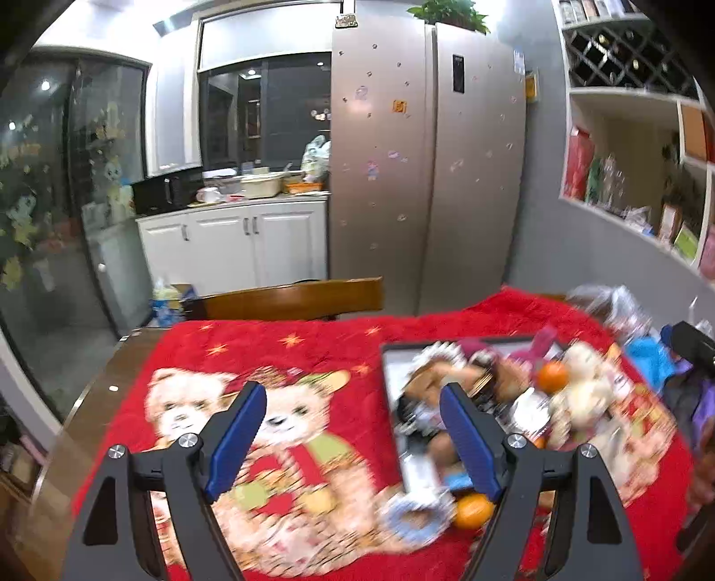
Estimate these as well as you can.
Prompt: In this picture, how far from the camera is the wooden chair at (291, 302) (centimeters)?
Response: In this image, the depth of the wooden chair at (291, 302) is roughly 59.4 centimetres.

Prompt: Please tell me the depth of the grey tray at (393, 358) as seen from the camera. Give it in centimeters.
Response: Measured from the camera, the grey tray at (393, 358) is 37.3 centimetres away.

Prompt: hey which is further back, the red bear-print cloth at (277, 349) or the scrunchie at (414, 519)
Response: In terms of distance to the camera, between the red bear-print cloth at (277, 349) and the scrunchie at (414, 519) the larger belongs to the red bear-print cloth.

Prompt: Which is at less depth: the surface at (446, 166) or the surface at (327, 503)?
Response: Comparing how far the surface at (446, 166) and the surface at (327, 503) are from the camera, the nearer is the surface at (327, 503).

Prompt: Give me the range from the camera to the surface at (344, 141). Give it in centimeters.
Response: The distance from the camera to the surface at (344, 141) is 95.8 centimetres.

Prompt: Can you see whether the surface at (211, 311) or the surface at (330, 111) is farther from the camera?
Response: Depth comparison of the surface at (211, 311) and the surface at (330, 111): the farther is the surface at (330, 111).

